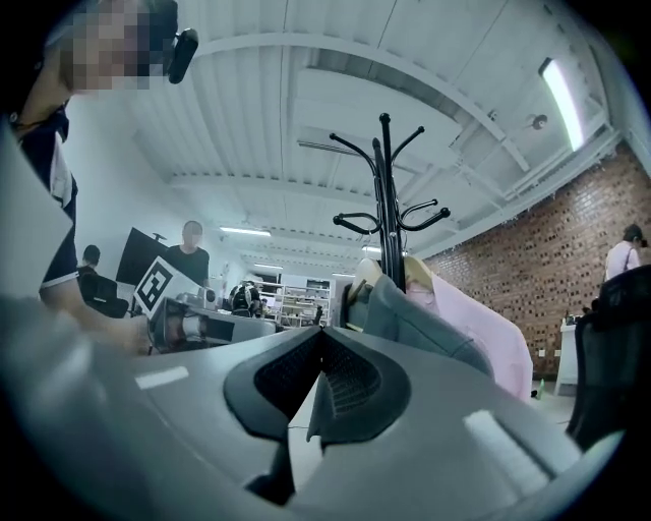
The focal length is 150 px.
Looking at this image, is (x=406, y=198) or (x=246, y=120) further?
(x=406, y=198)

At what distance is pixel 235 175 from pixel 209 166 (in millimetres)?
447

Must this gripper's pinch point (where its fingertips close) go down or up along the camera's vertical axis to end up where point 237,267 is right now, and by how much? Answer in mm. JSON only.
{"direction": "down", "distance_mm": 323}

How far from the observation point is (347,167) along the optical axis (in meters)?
1.88

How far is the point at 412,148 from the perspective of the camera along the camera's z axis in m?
1.16

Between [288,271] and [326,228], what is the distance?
175.9 cm

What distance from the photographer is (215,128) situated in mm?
1277

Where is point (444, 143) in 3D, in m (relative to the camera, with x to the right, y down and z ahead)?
(1.104, -1.032, 1.027)

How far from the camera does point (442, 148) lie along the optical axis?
41.97 inches

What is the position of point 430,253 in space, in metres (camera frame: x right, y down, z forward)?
(2.638, -0.019, 3.407)

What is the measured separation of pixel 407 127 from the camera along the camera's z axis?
988 mm

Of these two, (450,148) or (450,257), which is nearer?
(450,148)

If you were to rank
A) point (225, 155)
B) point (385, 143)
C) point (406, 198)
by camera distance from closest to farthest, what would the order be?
1. point (385, 143)
2. point (225, 155)
3. point (406, 198)

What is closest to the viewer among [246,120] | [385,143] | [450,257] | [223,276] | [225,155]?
[385,143]

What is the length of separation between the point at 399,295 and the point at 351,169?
211.1 centimetres

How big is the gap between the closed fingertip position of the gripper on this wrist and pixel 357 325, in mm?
226

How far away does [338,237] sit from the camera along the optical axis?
3929 mm

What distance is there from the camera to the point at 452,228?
8.565 ft

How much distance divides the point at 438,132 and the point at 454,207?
190.3 centimetres

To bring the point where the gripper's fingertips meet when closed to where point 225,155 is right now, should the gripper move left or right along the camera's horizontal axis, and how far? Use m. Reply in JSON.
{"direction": "left", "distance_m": 1.372}

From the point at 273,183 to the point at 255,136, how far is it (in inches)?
29.53

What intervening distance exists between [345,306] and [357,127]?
1.42 m

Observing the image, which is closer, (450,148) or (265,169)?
(450,148)

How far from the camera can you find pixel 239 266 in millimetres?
4314

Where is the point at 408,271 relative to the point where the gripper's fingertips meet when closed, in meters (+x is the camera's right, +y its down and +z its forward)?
(0.184, -0.018, 0.197)

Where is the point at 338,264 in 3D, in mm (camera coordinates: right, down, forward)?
(370, 272, 4410)

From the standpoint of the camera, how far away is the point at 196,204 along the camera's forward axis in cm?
266.2
